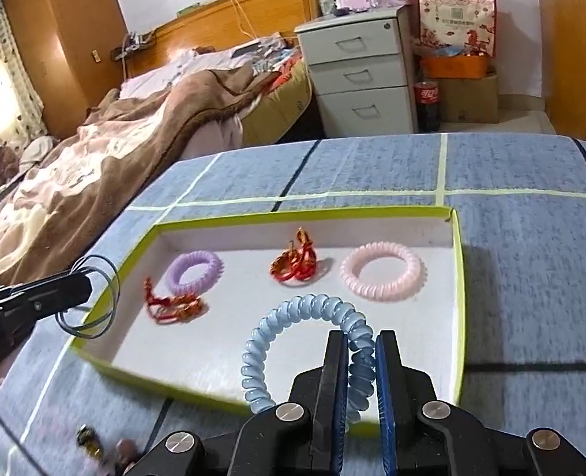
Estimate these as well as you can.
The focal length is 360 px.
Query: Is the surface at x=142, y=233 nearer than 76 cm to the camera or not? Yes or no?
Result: yes
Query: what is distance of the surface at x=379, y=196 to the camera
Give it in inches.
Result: 12.1 in
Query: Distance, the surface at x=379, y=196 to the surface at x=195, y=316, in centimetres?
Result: 18.5 cm
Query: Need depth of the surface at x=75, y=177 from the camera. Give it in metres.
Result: 1.030 m
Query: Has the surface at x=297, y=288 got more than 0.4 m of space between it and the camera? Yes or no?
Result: no
